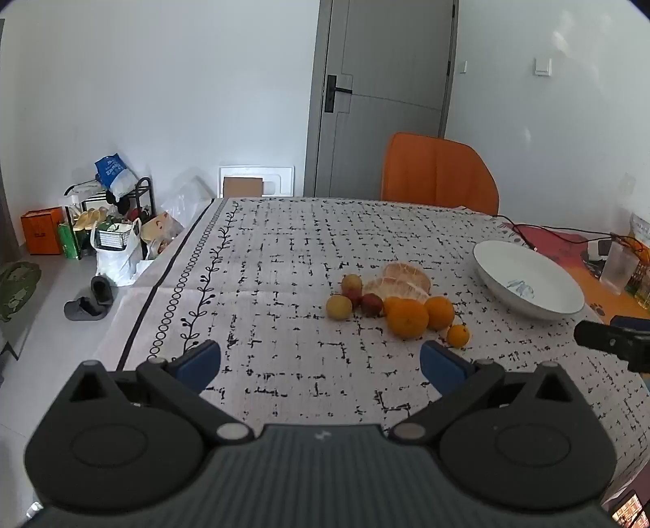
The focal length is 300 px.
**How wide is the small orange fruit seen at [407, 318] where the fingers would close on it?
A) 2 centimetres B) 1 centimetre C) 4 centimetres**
C)

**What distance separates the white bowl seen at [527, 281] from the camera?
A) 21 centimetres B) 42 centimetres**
B)

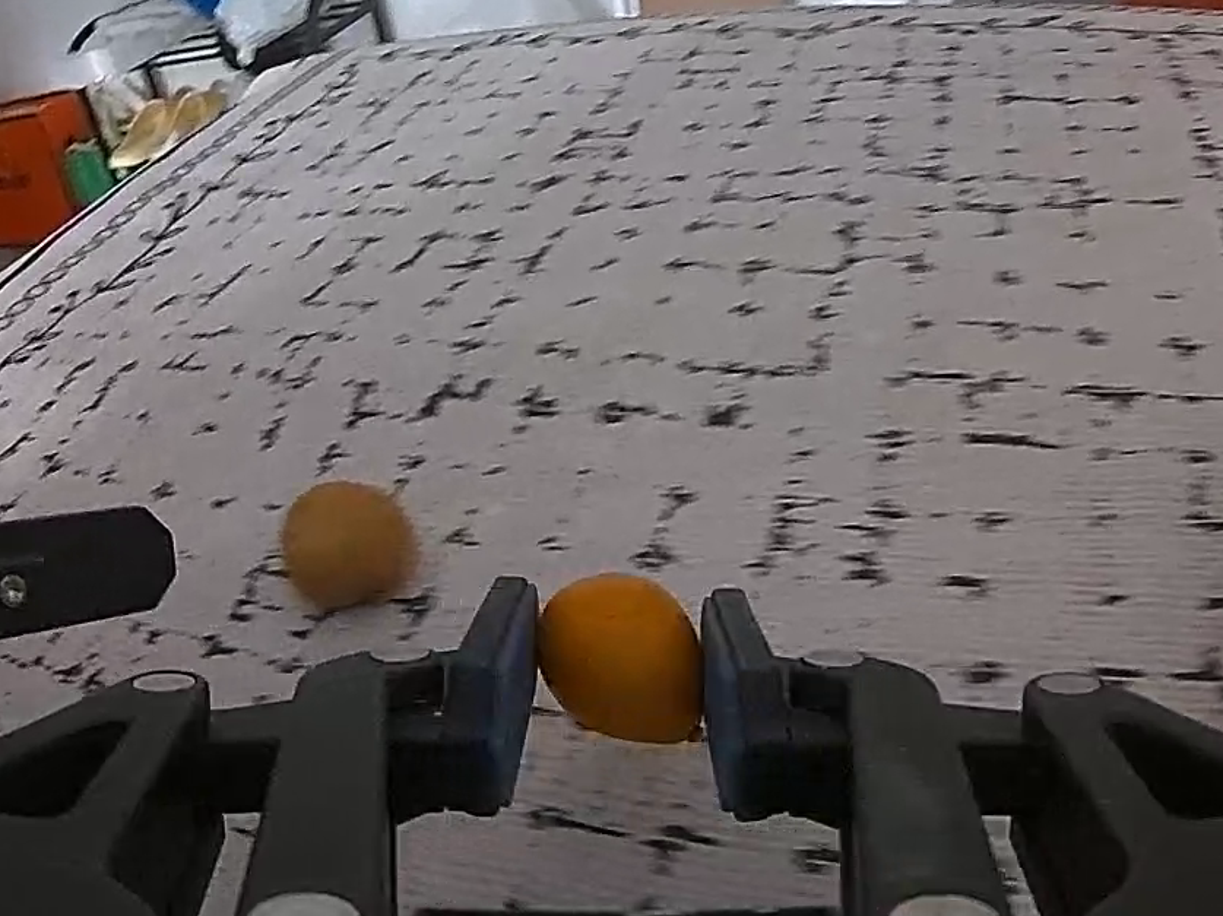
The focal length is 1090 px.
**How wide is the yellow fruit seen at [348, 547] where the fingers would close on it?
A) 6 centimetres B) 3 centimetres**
B)

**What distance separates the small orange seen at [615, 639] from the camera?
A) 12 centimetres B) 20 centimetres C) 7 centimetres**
A)

